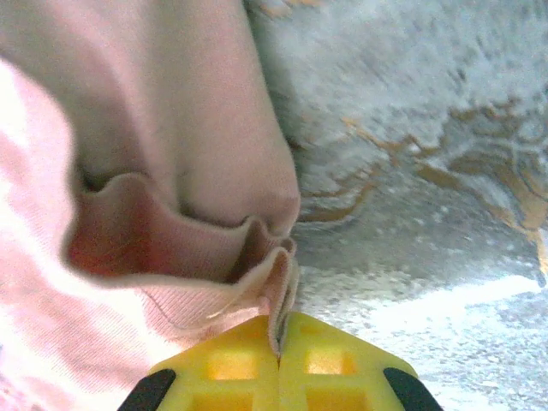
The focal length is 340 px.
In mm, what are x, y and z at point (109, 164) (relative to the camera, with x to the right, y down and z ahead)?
(-44, -11, 88)

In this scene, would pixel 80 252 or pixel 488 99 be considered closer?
pixel 488 99

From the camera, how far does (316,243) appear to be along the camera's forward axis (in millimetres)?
93

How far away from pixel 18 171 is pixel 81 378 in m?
0.078

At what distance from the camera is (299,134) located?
8.2 cm

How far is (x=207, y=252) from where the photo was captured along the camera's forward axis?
86 millimetres

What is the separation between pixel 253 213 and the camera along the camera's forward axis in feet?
0.279

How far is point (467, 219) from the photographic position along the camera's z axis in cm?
7.3

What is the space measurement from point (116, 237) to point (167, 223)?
0.054ft

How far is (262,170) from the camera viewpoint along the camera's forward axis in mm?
81

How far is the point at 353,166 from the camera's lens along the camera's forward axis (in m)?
0.079

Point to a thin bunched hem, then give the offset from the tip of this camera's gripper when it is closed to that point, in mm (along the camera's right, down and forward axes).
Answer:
(278, 291), offset (0, -14, -12)

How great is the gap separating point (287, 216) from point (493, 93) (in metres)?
0.050

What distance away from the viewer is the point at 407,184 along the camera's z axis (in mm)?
75

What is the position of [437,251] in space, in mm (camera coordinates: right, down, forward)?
(39, 11, 79)

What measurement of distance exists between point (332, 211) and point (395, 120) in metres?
0.028

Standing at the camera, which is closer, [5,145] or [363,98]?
[363,98]

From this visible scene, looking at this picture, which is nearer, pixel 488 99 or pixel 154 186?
pixel 488 99
